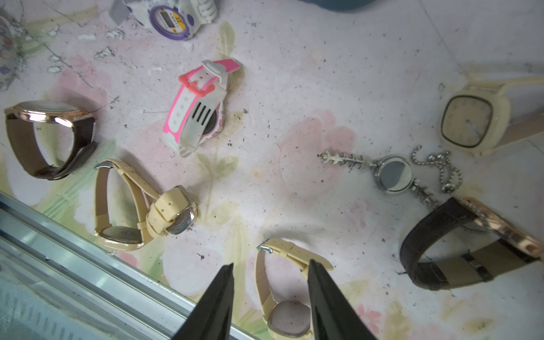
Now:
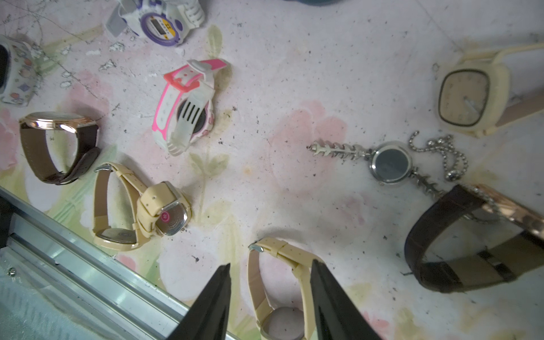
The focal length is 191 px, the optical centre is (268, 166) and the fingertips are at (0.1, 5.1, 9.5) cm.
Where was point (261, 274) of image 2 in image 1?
[266, 272]
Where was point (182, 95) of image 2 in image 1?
[198, 99]
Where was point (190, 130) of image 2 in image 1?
[200, 131]
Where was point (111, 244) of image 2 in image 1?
[117, 244]
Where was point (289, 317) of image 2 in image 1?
[294, 311]
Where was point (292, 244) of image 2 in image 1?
[298, 246]
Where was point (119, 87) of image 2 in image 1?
[119, 78]
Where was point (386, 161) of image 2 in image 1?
[391, 173]
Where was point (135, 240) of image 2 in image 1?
[140, 240]
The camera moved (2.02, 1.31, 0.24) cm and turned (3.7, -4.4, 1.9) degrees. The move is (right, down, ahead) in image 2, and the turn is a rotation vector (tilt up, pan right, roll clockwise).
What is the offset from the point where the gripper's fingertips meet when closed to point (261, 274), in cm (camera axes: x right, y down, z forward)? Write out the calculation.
Match in image 1: (266, 272)
Lens distortion: small
Without the rotation = (266, 272) rotated by (-3.7, 4.4, -1.9) degrees = (285, 289)
Disparity in x = 285 − 261 = 24 px
Pixels from centre = 285 − 268 = 17 px
Depth = (focal length × move right − pixels from centre × move ahead) / disparity = (191 × 2.02 − 17 × 0.24) / 24 = (385.82 − 4.08) / 24 = 381.74 / 24 = 15.9 cm
Right of the camera ≈ -0.6 cm
Down from the camera ≈ 8.4 cm
From the fingertips = (right, down, depth) − fingertips = (-0.6, 8.4, 15.9) − (0.1, 5.1, 9.5) = (-0.7, 3.3, 6.4) cm
If I closed now, would that point be between the fingertips? no
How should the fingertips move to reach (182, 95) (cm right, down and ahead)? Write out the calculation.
Match in image 1: (198, 99)
Lens distortion: small
Without the rotation = (198, 99) rotated by (-3.7, 4.4, -1.9) degrees = (214, 116)
Disparity in x = 214 − 182 = 32 px
Pixels from centre = 214 − 268 = -54 px
Depth = (focal length × move right − pixels from centre × move ahead) / disparity = (191 × 2.02 − (-54) × 0.24) / 32 = (385.82 − (-12.96)) / 32 = 398.78 / 32 = 12.5 cm
Right of the camera ≈ -5.7 cm
Down from the camera ≈ -4.4 cm
From the fingertips = (right, down, depth) − fingertips = (-5.7, -4.4, 12.5) − (0.1, 5.1, 9.5) = (-5.8, -9.5, 3.0) cm
If I closed now, would that point be between the fingertips? no
